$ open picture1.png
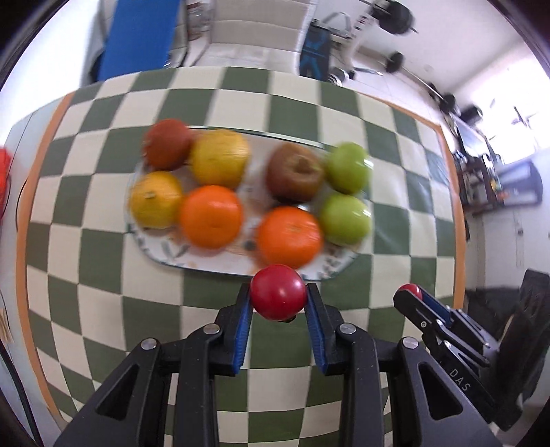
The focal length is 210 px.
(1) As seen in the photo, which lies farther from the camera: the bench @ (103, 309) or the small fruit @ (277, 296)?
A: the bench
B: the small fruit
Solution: A
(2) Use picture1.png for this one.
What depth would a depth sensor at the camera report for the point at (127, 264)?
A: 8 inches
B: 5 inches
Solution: A
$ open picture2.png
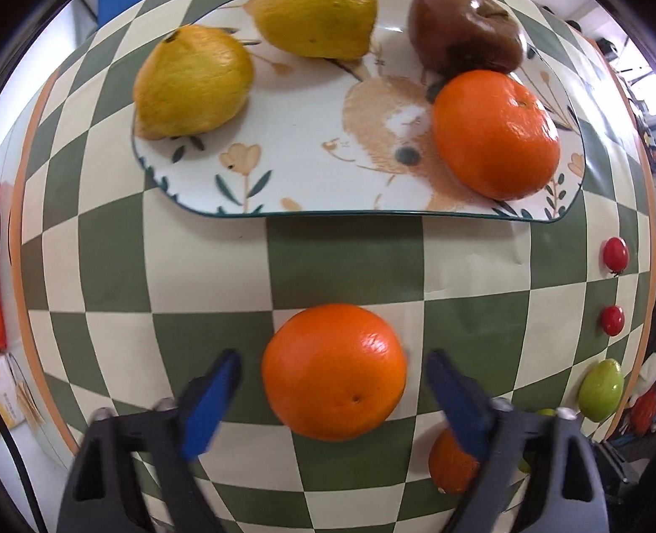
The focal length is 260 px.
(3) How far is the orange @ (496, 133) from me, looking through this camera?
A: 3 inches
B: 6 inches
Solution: A
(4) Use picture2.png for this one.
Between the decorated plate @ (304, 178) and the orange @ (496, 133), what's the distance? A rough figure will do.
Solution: 3 inches.
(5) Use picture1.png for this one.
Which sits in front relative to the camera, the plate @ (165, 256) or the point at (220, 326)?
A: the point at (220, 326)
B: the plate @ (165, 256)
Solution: A
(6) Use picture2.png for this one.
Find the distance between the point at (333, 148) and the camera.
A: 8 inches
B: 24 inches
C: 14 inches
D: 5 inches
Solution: D
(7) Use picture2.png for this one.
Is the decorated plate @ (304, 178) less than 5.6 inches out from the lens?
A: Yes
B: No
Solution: A
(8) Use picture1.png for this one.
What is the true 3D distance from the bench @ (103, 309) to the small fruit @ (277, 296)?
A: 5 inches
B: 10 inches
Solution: B
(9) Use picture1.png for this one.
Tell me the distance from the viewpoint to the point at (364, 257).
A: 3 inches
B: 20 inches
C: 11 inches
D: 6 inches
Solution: C
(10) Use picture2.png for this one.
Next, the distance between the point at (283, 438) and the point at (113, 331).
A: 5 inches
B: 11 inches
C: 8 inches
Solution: A
